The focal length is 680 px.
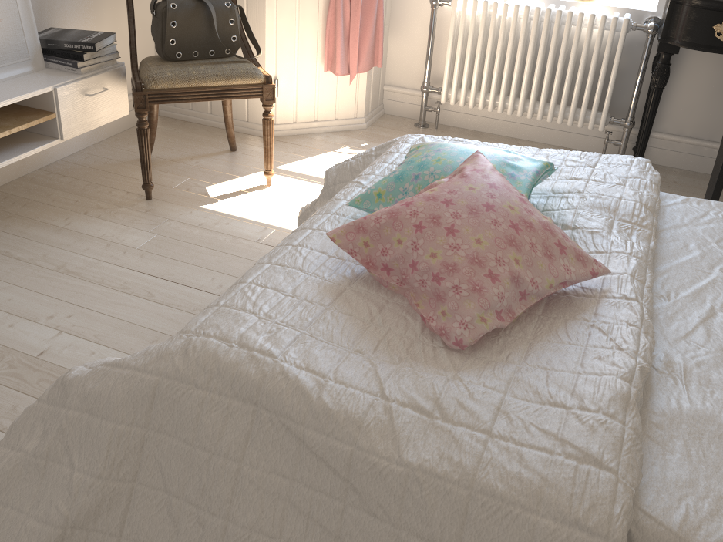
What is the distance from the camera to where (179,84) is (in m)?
2.40

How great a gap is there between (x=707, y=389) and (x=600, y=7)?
7.99 feet

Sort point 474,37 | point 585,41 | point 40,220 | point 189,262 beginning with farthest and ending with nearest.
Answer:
point 474,37, point 585,41, point 40,220, point 189,262

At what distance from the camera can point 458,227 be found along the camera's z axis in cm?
114

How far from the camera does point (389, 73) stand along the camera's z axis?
138 inches

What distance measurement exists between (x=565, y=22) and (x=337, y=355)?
248 centimetres

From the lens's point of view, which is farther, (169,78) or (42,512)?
(169,78)

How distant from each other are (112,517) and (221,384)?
258 millimetres

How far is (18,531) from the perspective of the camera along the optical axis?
3.46 feet

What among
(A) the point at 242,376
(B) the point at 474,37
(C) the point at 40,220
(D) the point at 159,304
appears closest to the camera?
(A) the point at 242,376

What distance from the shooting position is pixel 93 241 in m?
2.28

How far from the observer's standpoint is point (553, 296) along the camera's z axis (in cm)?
122

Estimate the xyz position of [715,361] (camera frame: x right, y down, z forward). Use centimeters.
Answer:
(58, 15, 113)

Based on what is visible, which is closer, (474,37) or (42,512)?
(42,512)

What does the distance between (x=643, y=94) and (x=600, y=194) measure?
1884 millimetres

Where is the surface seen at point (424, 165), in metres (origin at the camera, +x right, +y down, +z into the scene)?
(0.13, -0.22, 1.42)

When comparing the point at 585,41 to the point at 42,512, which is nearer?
the point at 42,512

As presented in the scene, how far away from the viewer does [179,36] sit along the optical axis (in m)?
2.43

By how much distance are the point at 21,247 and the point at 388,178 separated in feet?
4.62

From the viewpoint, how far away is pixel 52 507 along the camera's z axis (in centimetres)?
105

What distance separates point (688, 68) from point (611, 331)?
239 cm

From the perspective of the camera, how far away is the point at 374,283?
1.23 m

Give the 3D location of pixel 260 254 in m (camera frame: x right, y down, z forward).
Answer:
(-0.34, -0.06, 2.28)
